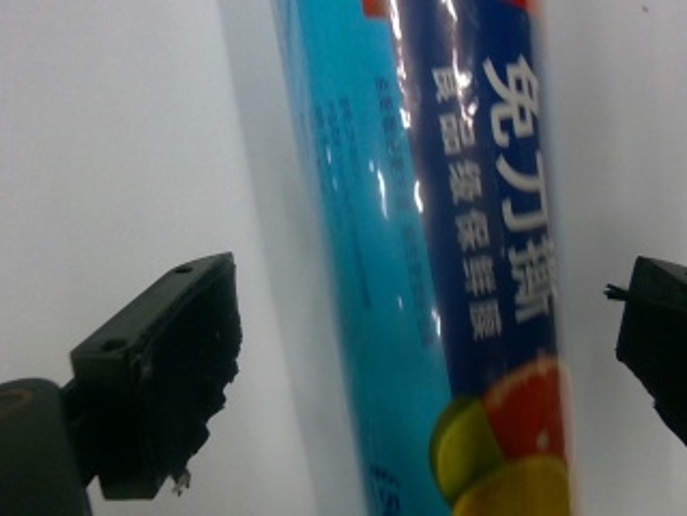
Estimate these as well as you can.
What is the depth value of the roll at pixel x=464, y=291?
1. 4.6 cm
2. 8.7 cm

2.

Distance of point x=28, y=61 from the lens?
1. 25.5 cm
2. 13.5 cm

2.

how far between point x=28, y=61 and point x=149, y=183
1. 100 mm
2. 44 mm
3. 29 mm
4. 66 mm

2.

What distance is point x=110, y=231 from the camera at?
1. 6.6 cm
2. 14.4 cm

2.

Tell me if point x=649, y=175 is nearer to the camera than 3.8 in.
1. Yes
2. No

2.

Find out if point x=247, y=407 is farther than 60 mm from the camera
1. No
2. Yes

2.

